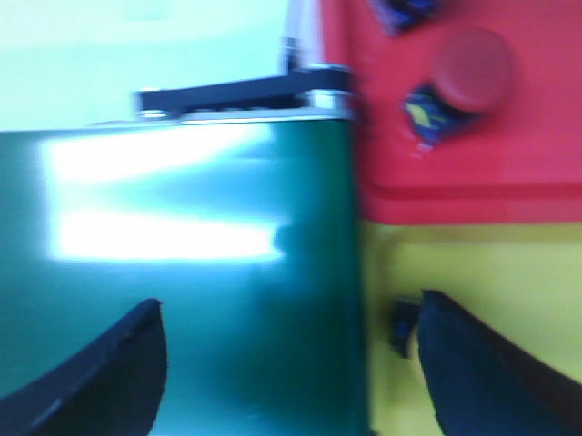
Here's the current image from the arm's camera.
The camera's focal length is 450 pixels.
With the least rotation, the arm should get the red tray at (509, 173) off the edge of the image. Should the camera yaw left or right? Left
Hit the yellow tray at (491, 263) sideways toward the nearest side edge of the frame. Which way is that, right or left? Right
